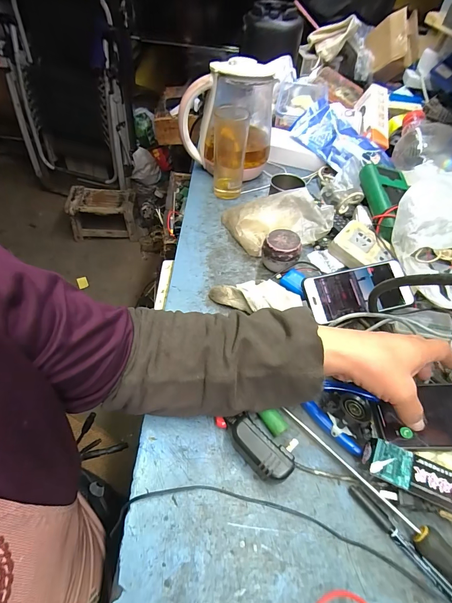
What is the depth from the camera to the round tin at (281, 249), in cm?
49.3
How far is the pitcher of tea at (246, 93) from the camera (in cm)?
62.2
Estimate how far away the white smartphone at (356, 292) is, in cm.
45.0
